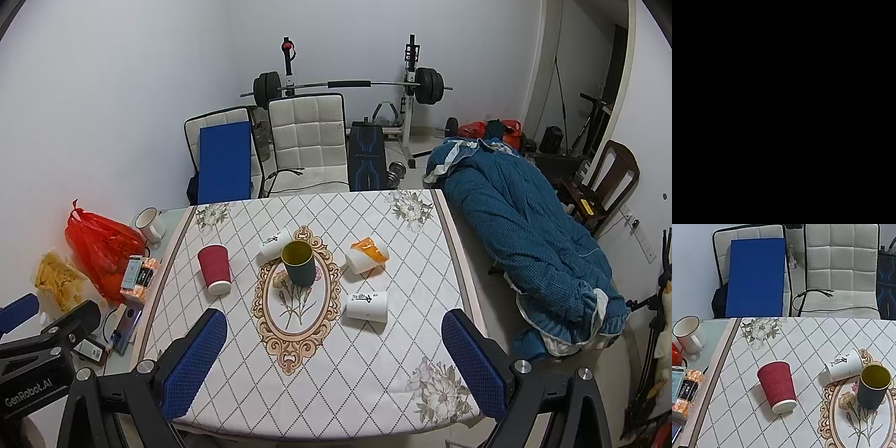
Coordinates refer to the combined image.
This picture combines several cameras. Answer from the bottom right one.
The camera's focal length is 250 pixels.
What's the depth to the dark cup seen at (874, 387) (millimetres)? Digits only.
592

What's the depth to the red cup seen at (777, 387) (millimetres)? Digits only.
612

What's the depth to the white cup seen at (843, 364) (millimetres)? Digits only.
646

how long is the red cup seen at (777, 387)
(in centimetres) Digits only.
13.3

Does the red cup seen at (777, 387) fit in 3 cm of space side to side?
no

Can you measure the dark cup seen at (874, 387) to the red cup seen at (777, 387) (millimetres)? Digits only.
235

